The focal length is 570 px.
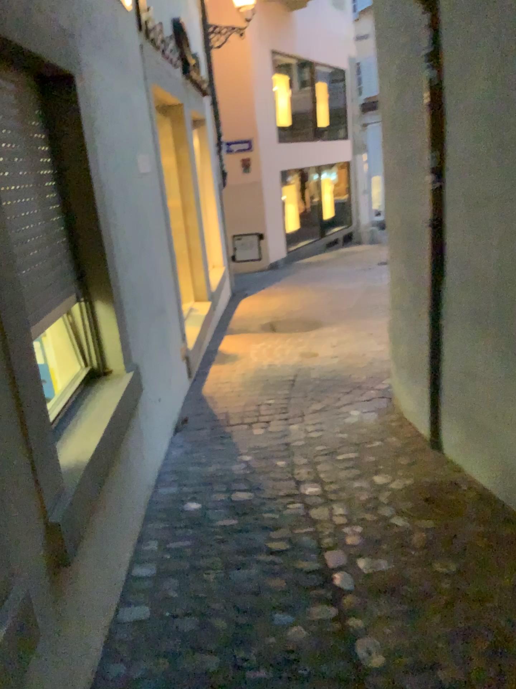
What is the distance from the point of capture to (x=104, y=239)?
2.35 meters

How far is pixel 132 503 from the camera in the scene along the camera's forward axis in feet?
7.52

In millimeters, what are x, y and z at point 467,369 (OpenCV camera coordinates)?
(909, 137, 2469)

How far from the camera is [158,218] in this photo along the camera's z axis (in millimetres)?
3727

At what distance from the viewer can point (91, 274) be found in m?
2.28

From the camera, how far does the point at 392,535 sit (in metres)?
2.23

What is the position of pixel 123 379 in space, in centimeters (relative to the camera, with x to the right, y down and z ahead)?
(-54, 17, 232)

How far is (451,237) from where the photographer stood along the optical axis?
2.44m

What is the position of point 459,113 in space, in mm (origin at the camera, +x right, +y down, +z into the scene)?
(783, -863, 2211)

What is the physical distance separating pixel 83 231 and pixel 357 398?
2174 millimetres

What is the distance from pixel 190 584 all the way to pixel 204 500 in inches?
23.9

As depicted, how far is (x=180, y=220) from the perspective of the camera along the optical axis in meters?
4.84

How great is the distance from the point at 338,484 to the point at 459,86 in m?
1.76

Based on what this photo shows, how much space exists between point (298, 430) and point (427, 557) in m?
1.37

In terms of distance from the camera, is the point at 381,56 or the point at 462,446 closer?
the point at 462,446

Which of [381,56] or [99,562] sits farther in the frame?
[381,56]

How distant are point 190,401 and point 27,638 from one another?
2.85 meters

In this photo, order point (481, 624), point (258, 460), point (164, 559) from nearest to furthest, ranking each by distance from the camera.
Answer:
point (481, 624) < point (164, 559) < point (258, 460)

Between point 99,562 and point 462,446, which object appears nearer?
point 99,562

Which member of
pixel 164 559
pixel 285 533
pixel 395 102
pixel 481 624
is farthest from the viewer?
pixel 395 102

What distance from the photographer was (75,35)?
209 cm

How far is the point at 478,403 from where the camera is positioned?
2.41 metres

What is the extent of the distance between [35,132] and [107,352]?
89 cm
